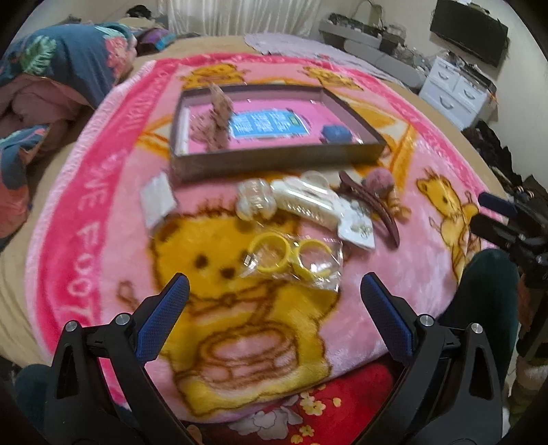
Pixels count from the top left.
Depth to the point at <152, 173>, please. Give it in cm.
23.8 cm.
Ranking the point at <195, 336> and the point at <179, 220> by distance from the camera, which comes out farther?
The point at <179, 220>.
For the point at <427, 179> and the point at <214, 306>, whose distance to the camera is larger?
The point at <427, 179>.
